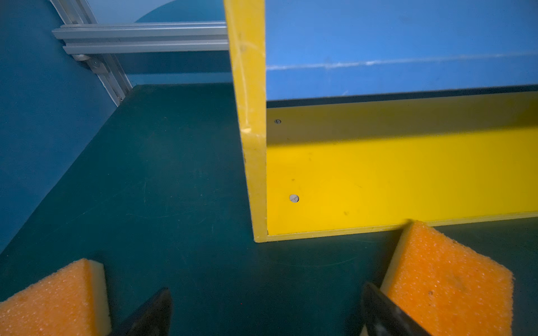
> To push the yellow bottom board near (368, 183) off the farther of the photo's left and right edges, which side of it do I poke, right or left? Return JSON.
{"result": "right"}
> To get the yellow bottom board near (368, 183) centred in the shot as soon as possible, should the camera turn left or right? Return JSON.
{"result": "right"}
